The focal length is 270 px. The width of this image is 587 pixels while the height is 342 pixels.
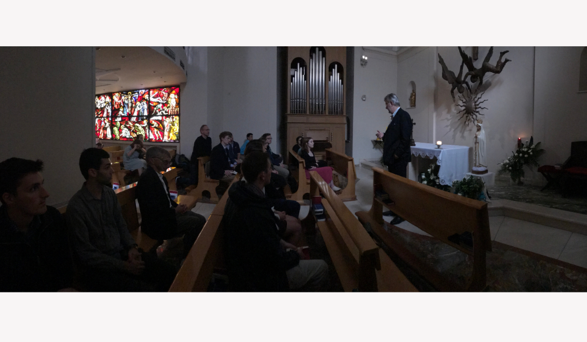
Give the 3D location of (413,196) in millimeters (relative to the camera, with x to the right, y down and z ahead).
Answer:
(869, 188, 1965)

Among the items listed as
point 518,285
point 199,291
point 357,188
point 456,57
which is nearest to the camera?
point 199,291

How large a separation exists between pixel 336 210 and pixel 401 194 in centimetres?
94

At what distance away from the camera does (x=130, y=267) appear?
1.24m

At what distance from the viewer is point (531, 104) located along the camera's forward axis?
3.48 meters

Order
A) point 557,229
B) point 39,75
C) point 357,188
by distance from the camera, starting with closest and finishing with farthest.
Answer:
point 39,75, point 557,229, point 357,188

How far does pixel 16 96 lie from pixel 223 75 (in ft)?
7.73

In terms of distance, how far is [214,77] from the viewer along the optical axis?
3.71m

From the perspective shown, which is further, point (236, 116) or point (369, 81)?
point (369, 81)

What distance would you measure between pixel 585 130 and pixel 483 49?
316cm

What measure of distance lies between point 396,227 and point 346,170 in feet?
4.48

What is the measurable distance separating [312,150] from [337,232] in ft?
8.30

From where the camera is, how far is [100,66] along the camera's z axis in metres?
2.94

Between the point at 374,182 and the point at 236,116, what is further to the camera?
the point at 236,116

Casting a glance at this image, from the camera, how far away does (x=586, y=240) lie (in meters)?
2.19

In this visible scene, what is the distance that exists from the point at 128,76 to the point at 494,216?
4421 mm

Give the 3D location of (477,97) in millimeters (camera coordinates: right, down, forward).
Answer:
(3327, -1332, 4892)

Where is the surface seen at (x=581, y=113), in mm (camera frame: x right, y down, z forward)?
(2743, -545, 2582)

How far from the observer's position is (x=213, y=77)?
3756mm

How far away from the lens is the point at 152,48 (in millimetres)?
3446

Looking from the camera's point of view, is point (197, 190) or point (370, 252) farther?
point (197, 190)

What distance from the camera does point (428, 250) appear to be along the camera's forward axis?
2.09 meters

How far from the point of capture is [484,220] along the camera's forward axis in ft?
4.39
